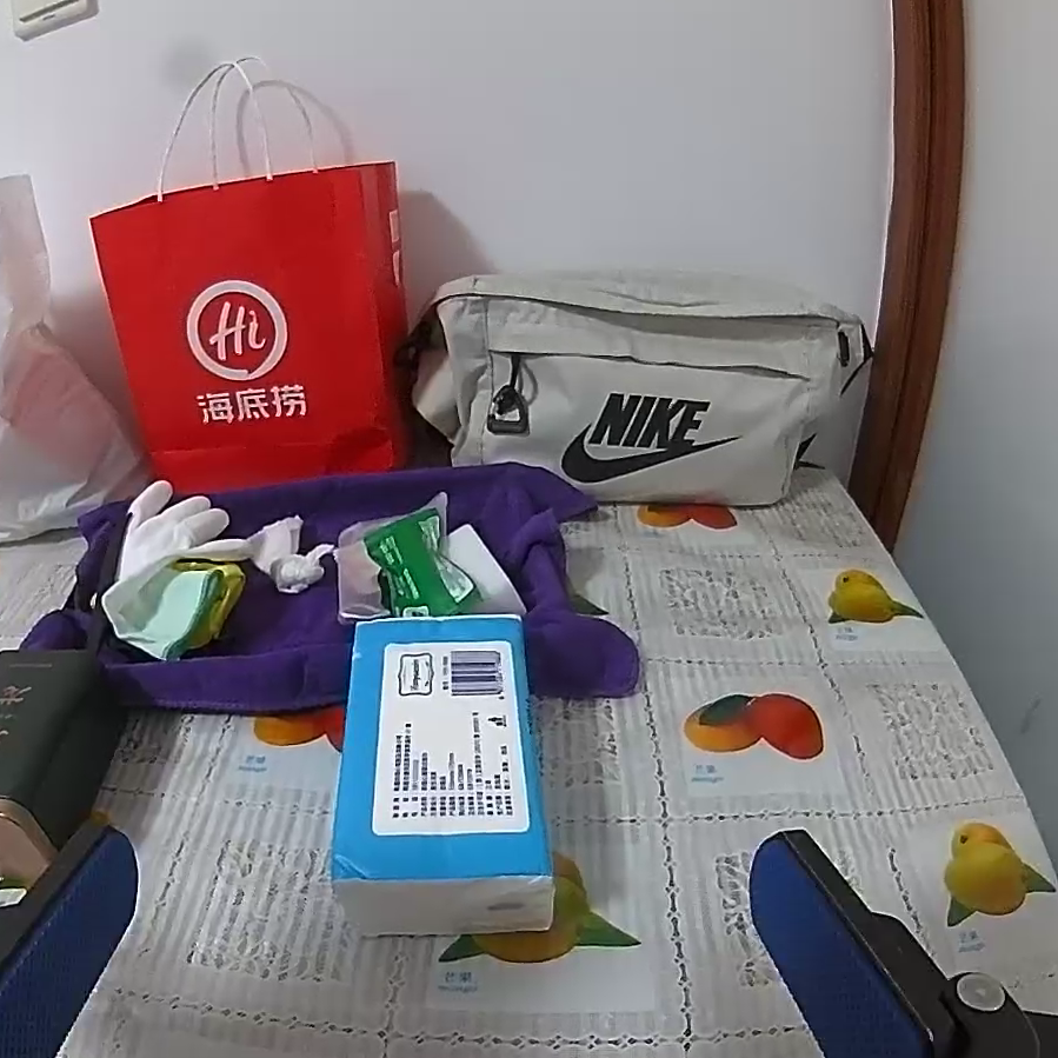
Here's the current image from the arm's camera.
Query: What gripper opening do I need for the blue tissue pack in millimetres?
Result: 85
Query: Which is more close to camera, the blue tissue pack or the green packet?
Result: blue tissue pack
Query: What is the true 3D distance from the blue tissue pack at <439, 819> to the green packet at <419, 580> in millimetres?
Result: 186
